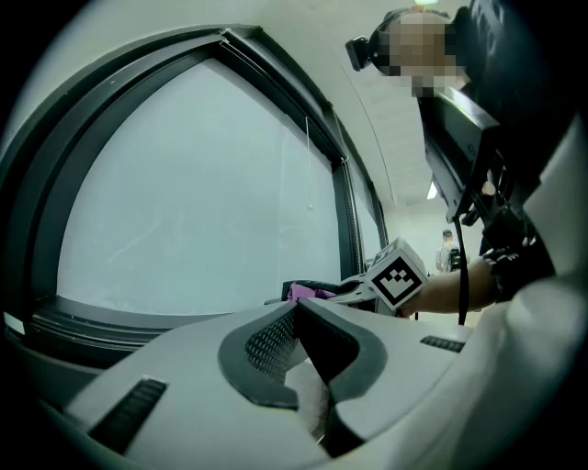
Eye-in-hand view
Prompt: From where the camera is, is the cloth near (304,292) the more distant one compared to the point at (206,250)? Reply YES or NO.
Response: YES.

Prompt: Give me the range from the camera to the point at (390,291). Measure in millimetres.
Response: Maybe 163 millimetres.

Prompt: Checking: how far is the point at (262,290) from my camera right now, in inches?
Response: The depth is 11.0 inches.

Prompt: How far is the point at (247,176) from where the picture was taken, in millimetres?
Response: Looks like 301 millimetres.

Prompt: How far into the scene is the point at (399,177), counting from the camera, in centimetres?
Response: 199.9 centimetres or so.

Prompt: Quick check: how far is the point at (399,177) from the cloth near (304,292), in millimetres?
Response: Estimated: 2754 millimetres.

